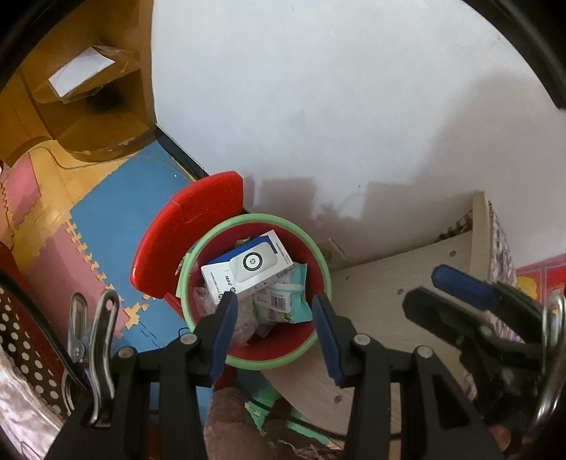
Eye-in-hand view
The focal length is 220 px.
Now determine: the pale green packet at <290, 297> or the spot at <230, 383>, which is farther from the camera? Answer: The spot at <230, 383>.
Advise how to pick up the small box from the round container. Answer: Grip it gently by opposite sides so the cardboard isn't crushed, then lift it straight up past the rim.
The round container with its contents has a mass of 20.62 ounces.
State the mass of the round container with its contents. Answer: 20.62 ounces
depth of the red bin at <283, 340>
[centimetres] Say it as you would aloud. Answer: Thirty-eight centimetres.
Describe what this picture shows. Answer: A robot's black gripper reaches towards a round, green-rimmed red container holding a small box and some packets, with colourful interlocking floor mats beside it.
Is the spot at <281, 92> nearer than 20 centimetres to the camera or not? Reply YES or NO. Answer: NO.
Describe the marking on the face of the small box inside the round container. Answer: It has a dark circular outline with a smaller dark shape inside it.
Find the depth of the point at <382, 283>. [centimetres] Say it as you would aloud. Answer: Thirty-seven centimetres.
